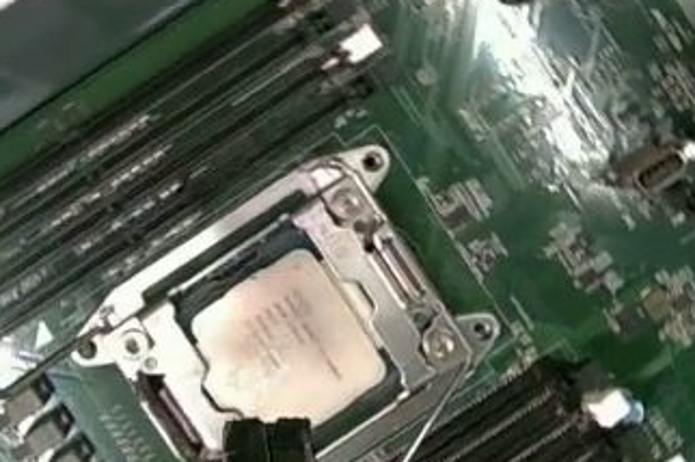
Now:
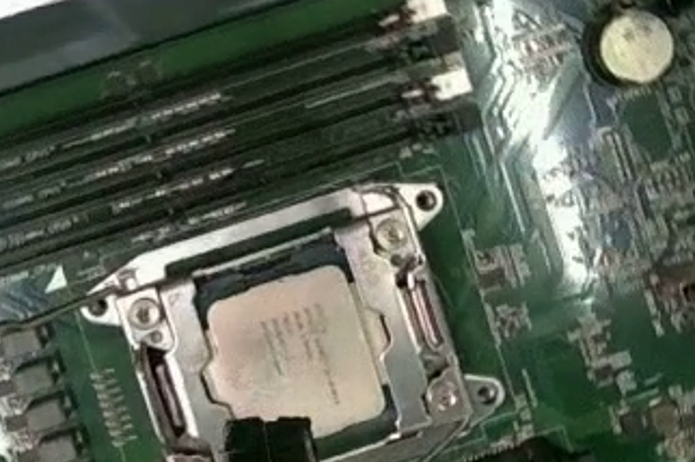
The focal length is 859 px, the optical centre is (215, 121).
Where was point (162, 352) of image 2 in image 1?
[160, 377]
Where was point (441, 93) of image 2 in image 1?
[354, 56]
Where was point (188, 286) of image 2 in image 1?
[167, 306]
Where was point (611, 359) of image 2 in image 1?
[593, 263]
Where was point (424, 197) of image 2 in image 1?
[370, 159]
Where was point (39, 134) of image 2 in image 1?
out of view
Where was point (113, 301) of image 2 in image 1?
[100, 340]
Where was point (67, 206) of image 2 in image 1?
[33, 261]
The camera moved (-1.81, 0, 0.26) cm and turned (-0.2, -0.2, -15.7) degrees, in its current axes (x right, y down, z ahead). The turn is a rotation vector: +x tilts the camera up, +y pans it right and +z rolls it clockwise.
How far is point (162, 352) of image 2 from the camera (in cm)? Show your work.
In image 1: (160, 377)
Lens distortion: small
Without the rotation = (160, 377) rotated by (0.2, 0.2, 15.7) degrees = (96, 350)
Shift in x = 96 - 162 = -66 px
Pixels from centre = 96 - 215 = -119 px
Depth = (focal length × move right - pixels from centre × move ahead) / shift = (859 × (-1.81) - (-119) × 0.26) / (-66) = (-1554.79 - (-30.94)) / (-66) = -1523.85 / (-66) = 23.1 cm
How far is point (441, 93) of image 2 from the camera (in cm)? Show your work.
In image 1: (354, 56)
Lens distortion: small
Without the rotation = (354, 56) rotated by (0.2, 0.2, 15.7) degrees = (370, 93)
Shift in x = 370 - 441 = -71 px
Pixels from centre = 370 - 215 = 155 px
Depth = (focal length × move right - pixels from centre × move ahead) / shift = (859 × (-1.81) - 155 × 0.26) / (-71) = (-1554.79 - 40.3) / (-71) = -1595.09 / (-71) = 22.5 cm
